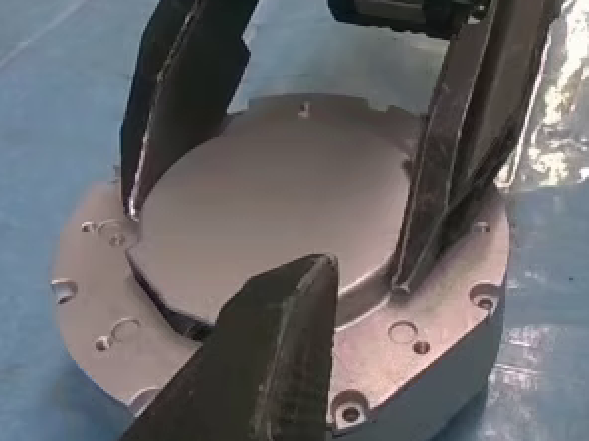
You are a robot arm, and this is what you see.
Input: For this image, determine the depth of the surface at (233, 173). Give it in inches. No need to be exact. Write numbers in words.
Output: seven inches
Input: Which has the larger distance to the camera, the surface at (154, 277) or the surface at (319, 114)?
Output: the surface at (319, 114)
Input: How far does the surface at (514, 436) lie from the point of view of this shot in inches? No need to be exact. Write numbers in words.
Output: six inches
Input: How far from the surface at (514, 436) is the surface at (2, 392) in inches? No need to be exact. Write numbers in words.
Output: four inches
Input: What's the length of the vector from the surface at (319, 114) to the surface at (233, 173) in inches? No need to be exact. Write numbers in words.
Output: one inch
